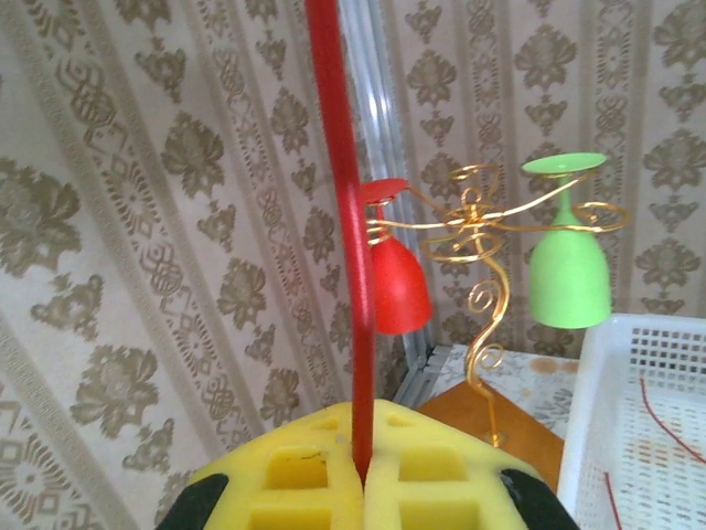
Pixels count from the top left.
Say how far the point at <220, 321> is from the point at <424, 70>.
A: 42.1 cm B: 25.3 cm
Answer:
A
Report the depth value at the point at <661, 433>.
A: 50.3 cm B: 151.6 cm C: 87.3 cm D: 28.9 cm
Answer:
A
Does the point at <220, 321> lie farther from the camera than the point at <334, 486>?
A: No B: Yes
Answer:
B
